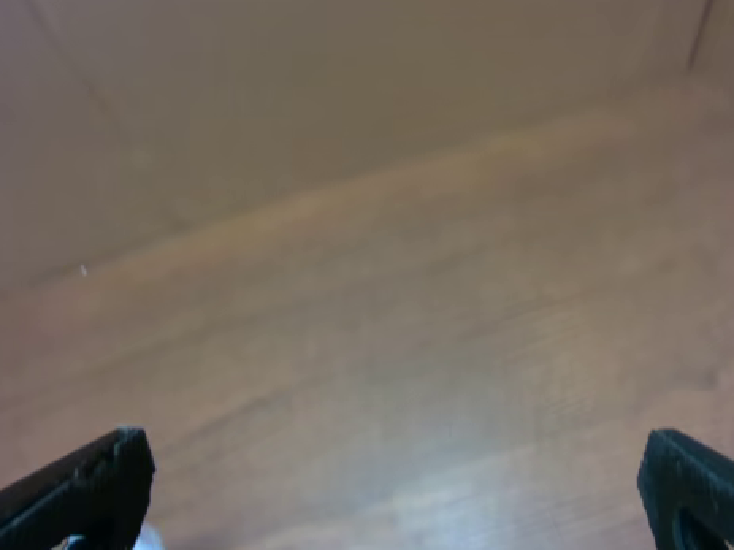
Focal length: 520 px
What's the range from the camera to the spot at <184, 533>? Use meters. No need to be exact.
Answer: 0.41 meters.
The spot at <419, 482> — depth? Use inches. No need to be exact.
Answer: 15 inches.
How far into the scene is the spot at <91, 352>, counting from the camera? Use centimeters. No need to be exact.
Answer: 54 centimeters.
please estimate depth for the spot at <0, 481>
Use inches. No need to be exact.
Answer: 18 inches.
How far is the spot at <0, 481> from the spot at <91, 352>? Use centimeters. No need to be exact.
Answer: 13 centimeters.
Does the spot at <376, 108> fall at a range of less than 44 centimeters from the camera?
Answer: No.
